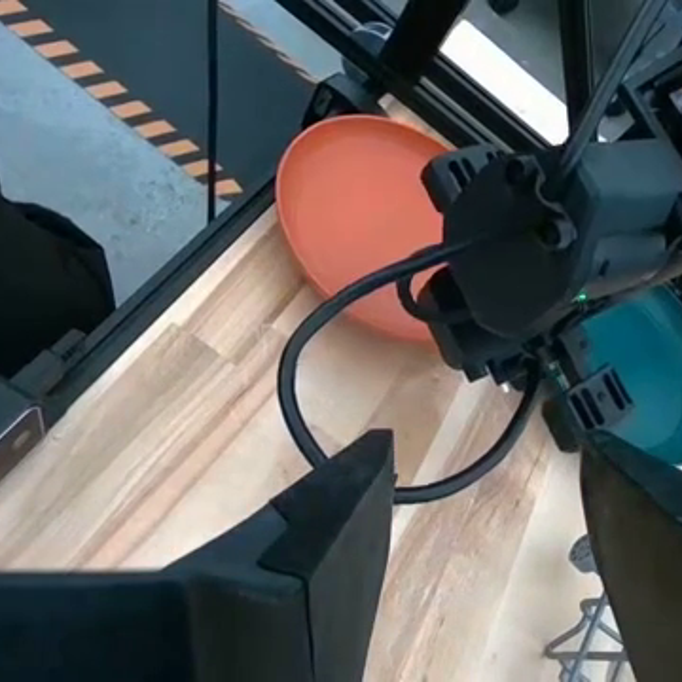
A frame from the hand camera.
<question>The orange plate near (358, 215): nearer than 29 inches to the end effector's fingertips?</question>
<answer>yes</answer>
